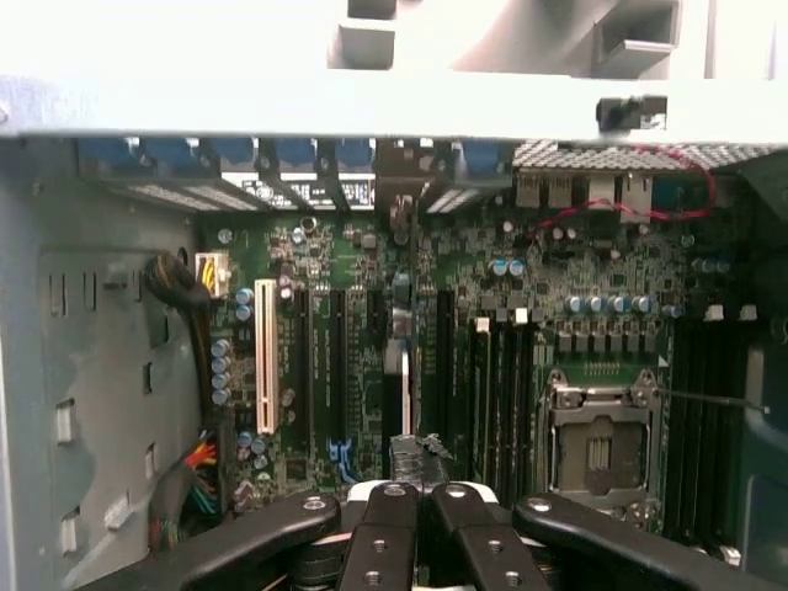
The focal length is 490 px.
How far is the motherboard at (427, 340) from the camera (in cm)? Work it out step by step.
True size ≈ 27.6 cm
Edges: (211, 331), (675, 352)
Size in pixels = √((675 - 211)² + (352 - 331)²) = 464 px
Depth = focal length × true size / size in pixels = 490 × 27.6 / 464 = 29.1 cm
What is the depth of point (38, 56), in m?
0.271
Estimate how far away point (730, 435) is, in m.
0.295
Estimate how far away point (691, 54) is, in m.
0.298
